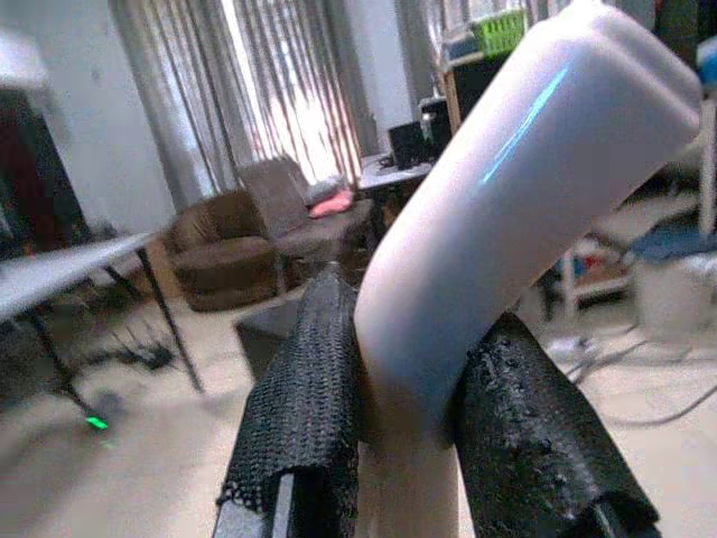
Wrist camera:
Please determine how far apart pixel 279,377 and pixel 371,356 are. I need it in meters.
approximately 0.016 m
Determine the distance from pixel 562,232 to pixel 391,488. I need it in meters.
approximately 0.055 m
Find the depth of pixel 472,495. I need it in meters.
approximately 0.065 m
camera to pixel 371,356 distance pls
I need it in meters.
approximately 0.073 m
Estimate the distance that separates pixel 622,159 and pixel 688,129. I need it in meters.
approximately 0.010 m
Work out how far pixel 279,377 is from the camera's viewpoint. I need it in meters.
approximately 0.064 m
